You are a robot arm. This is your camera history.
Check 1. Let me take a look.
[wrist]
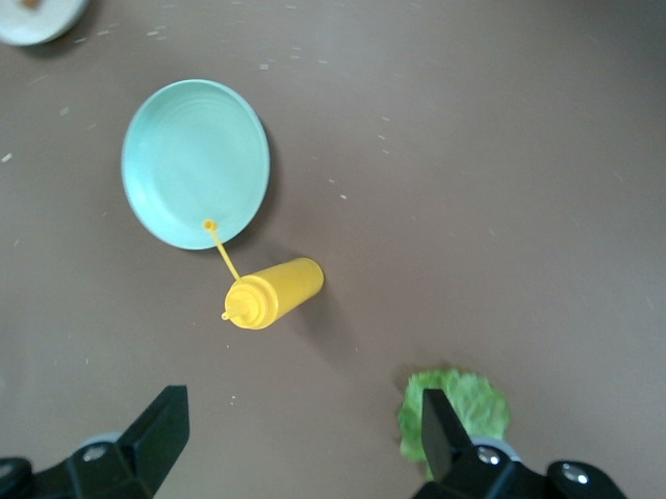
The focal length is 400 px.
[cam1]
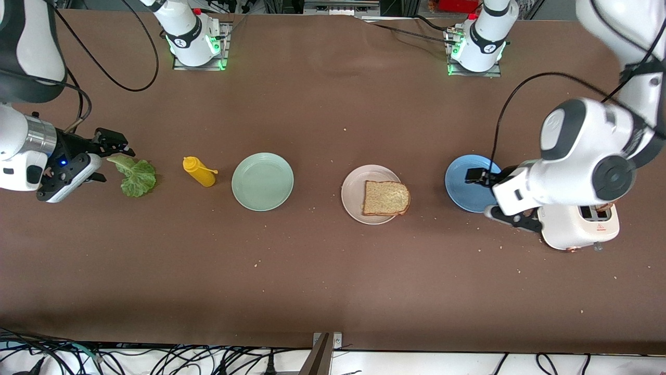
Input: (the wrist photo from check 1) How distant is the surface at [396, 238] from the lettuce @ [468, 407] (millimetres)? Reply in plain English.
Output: Estimated: 194 millimeters.
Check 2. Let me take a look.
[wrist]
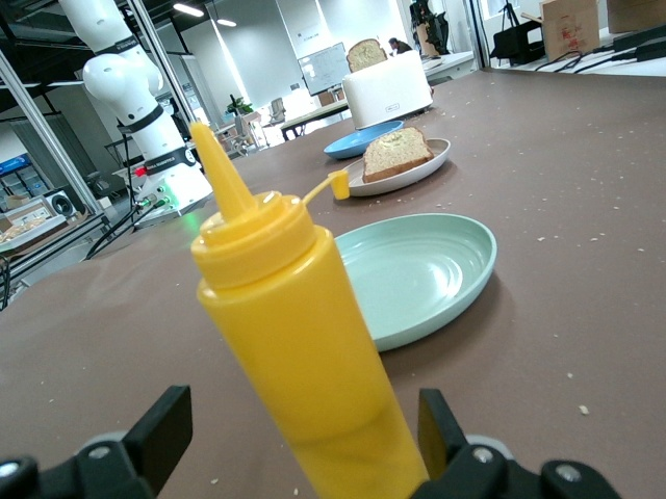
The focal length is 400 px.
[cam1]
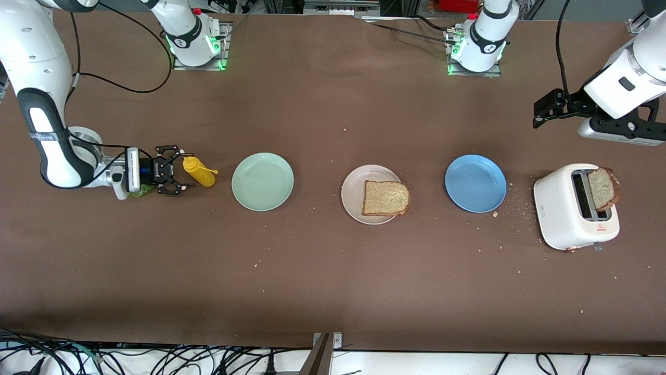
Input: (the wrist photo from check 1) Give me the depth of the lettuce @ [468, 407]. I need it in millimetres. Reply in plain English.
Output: 423 millimeters or so.
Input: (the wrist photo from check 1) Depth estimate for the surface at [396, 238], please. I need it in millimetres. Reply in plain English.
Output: It's 444 millimeters away.
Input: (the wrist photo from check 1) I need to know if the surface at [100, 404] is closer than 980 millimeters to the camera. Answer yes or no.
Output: Yes.
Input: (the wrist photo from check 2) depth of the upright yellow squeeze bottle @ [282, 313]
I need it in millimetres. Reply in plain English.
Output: Roughly 112 millimeters from the viewpoint.
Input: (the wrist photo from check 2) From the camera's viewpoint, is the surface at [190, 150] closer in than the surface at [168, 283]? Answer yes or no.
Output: No.
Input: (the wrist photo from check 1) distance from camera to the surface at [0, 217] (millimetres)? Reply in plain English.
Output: Its depth is about 599 millimeters.
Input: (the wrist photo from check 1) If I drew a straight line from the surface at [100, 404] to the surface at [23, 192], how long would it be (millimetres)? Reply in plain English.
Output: Straight line: 330 millimeters.
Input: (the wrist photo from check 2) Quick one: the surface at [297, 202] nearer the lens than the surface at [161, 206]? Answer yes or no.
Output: Yes.
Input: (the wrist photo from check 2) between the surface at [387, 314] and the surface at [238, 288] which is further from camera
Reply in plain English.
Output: The surface at [387, 314] is farther.
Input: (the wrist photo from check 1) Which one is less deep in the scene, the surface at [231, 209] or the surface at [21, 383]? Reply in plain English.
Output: The surface at [231, 209] is nearer the lens.
